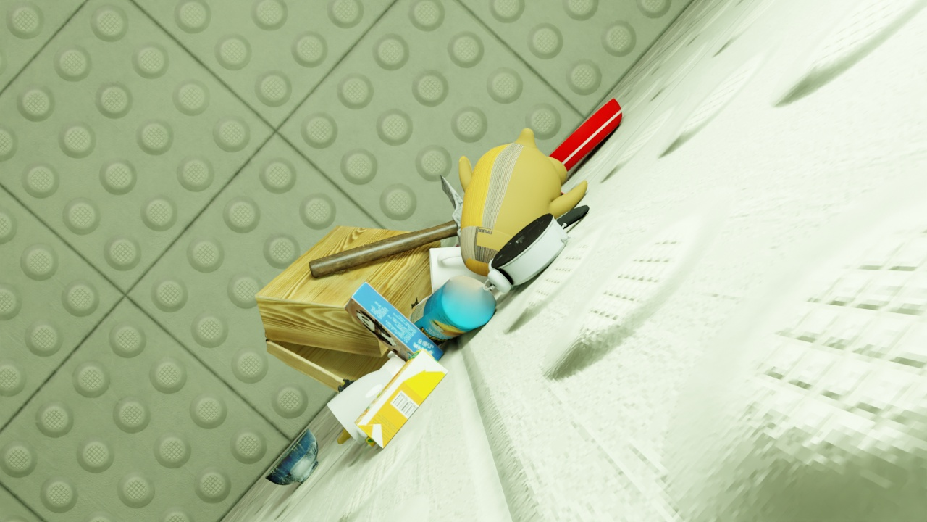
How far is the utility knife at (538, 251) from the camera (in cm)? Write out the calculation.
Edge pixels: (564, 229), (512, 284)
Actual size across the line of sight ≈ 9.9 cm
Apparent size = √((564 - 512)² + (284 - 229)²) = 76 px
Focal length ≈ 660 px
Depth = focal length × actual size / apparent size = 660 × 9.9 / 76 = 86.0 cm
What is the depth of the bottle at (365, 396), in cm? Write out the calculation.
Edge pixels: (389, 353), (342, 443)
Actual size across the line of sight ≈ 14.5 cm
Apparent size = √((389 - 342)² + (443 - 353)²) = 102 px
Depth = focal length × actual size / apparent size = 660 × 14.5 / 102 = 93.8 cm
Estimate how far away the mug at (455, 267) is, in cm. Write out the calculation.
Edge pixels: (430, 277), (486, 278)
Actual size across the line of sight ≈ 8.9 cm
Apparent size = √((486 - 430)² + (278 - 277)²) = 56 px
Depth = focal length × actual size / apparent size = 660 × 8.9 / 56 = 104.9 cm
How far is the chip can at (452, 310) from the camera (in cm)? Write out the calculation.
Edge pixels: (424, 334), (485, 285)
Actual size across the line of sight ≈ 10.8 cm
Apparent size = √((485 - 424)² + (334 - 285)²) = 78 px
Depth = focal length × actual size / apparent size = 660 × 10.8 / 78 = 91.4 cm
